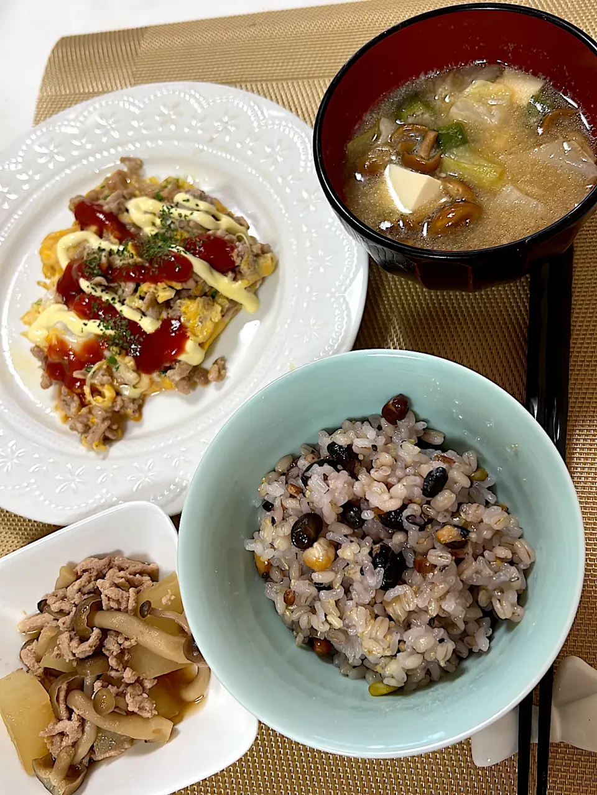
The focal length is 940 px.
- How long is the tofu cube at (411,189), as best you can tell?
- 2.1 centimetres.
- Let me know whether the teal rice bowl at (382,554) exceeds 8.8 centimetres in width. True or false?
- True.
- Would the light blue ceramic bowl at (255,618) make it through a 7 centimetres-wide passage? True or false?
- False.
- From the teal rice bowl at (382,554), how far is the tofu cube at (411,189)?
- 13.0 centimetres.
